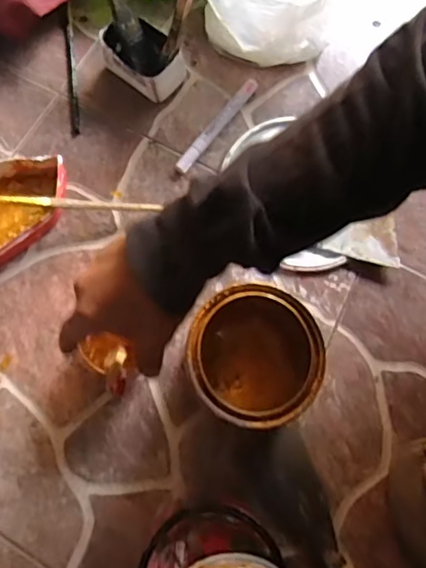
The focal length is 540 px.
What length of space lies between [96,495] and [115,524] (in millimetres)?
29

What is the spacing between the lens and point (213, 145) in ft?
2.026

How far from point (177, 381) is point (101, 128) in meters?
0.296

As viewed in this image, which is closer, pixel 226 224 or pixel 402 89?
pixel 402 89

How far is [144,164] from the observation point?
608 millimetres

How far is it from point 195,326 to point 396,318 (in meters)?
0.247

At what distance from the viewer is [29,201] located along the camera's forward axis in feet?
1.752

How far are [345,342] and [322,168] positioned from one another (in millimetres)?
315

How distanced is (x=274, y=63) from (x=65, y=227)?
0.318 m

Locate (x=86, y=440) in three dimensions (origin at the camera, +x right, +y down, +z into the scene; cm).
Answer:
(-11.9, 13.9, 54.7)

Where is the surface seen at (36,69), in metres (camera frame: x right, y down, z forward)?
(-0.220, -0.267, 0.630)

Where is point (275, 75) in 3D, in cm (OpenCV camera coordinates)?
(7.8, -25.9, 63.8)

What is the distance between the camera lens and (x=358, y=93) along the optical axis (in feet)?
0.936

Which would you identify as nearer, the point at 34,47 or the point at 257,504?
the point at 257,504

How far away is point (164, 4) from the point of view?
650 mm

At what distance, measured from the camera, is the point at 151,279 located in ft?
1.104

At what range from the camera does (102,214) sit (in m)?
0.589

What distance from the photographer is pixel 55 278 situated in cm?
57.5

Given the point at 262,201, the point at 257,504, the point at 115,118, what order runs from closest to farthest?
the point at 262,201, the point at 257,504, the point at 115,118

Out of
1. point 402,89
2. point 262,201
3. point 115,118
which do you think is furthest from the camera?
point 115,118

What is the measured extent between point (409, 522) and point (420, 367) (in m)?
0.134

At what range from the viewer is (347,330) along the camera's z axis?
58.2 centimetres

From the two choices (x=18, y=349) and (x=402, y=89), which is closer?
(x=402, y=89)
